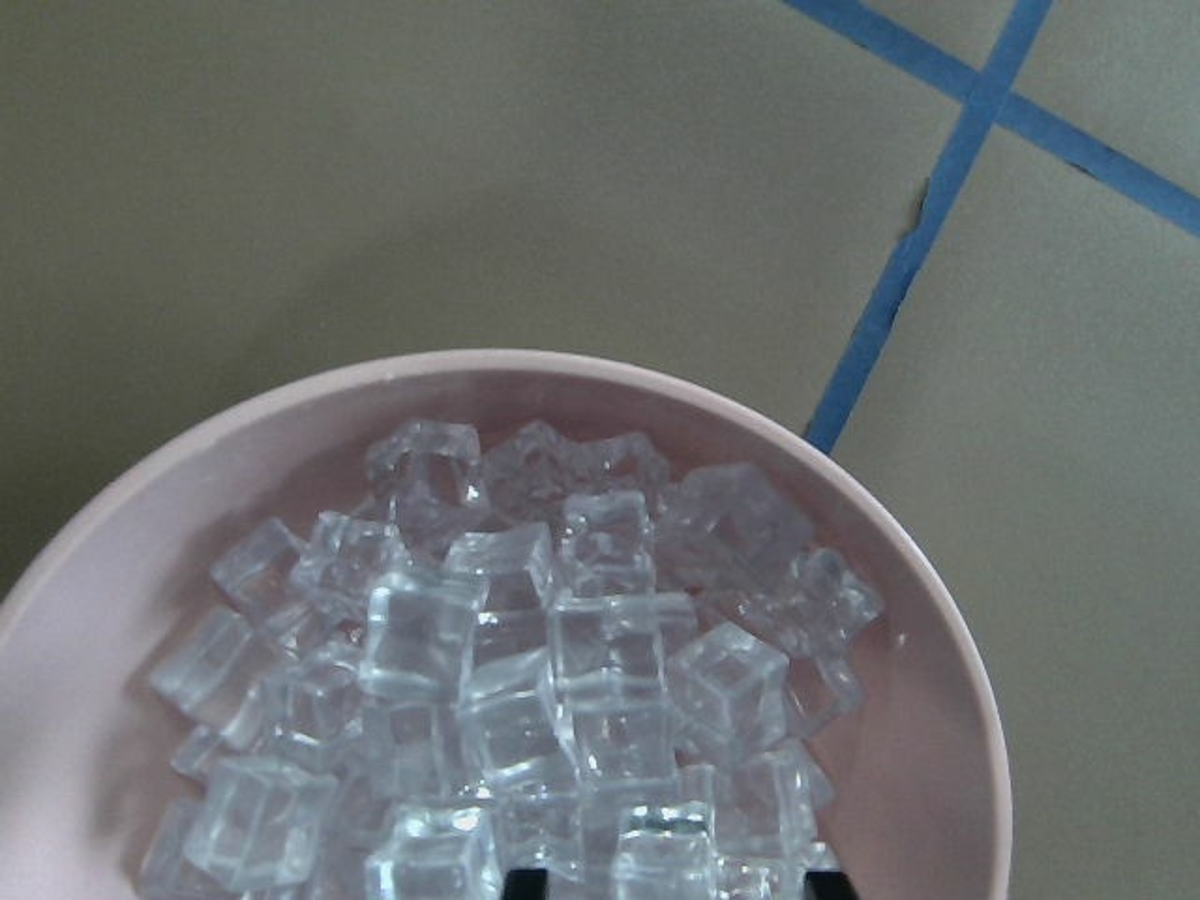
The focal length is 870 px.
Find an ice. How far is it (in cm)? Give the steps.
Location: (255, 829)
Opposite edges: (204, 808), (317, 846)
Apparent span = √((317 − 204)² + (846 − 808)²) = 119 px
Actual span ≈ 2.7 cm
Depth = focal length × actual span / apparent span = 870 × 2.7 / 119 = 19.7 cm
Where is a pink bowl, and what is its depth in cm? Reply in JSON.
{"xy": [919, 820], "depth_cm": 19.2}
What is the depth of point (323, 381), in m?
0.14
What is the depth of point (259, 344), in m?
0.24
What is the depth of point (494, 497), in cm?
20.4
